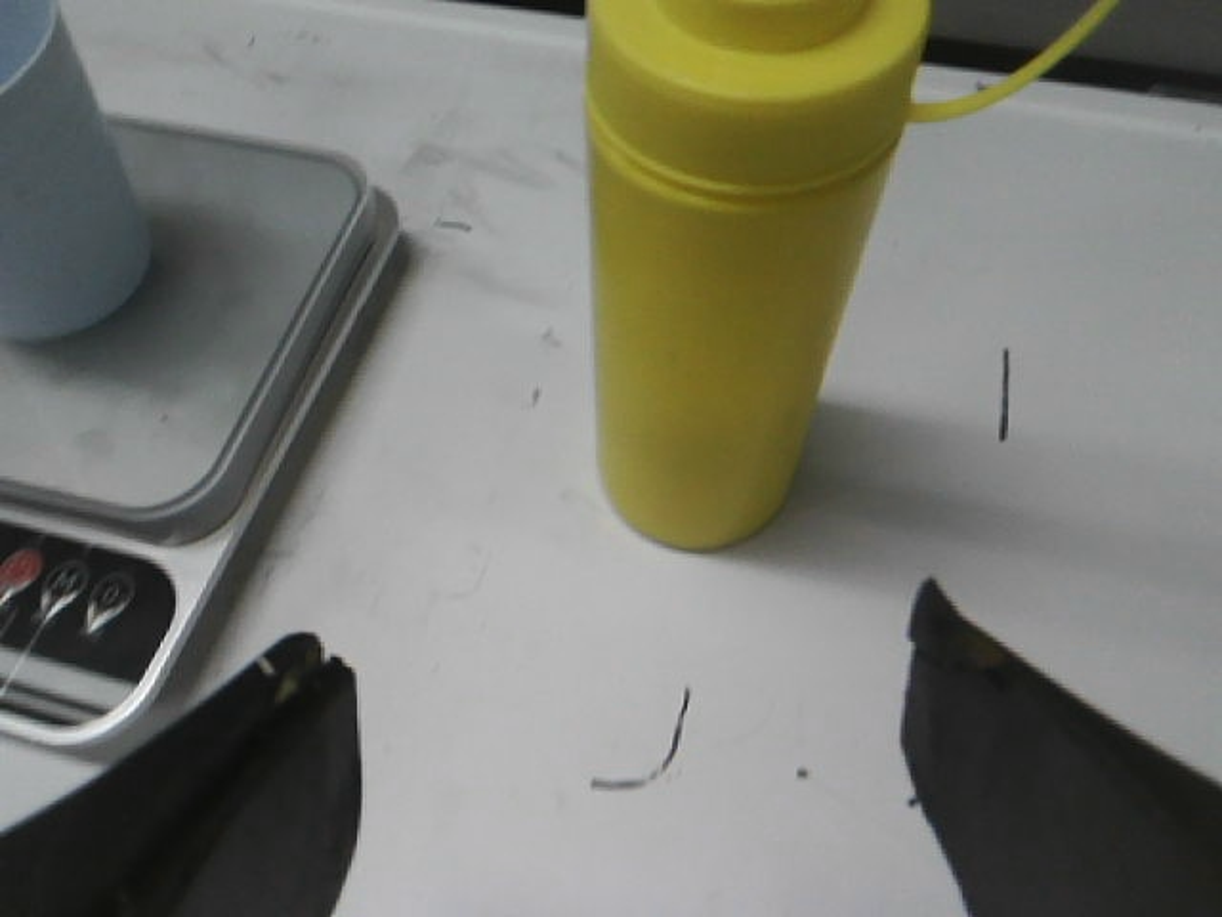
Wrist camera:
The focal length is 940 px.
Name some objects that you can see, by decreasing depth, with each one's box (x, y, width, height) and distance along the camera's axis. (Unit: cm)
- silver kitchen scale: [0, 120, 403, 625]; 26.8 cm
- light blue cup: [0, 0, 149, 340]; 26.1 cm
- yellow mustard bottle: [586, 0, 533, 550]; 16.1 cm

